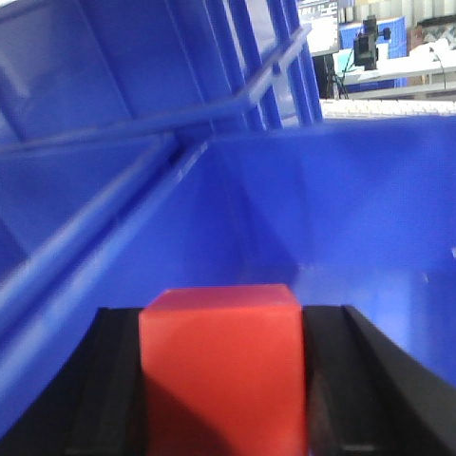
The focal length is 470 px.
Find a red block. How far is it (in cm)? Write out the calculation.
Pixel: (222, 351)
Edge pixels: (144, 376), (303, 369)
Apparent span = √((303 - 144)² + (376 - 369)²) = 159 px
True span ≈ 3.3 cm
Depth = focal length · true span / apparent span = 470 · 3.3 / 159 = 9.8 cm
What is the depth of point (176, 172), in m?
0.442
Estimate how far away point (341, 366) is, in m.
0.089
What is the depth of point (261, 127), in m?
0.522
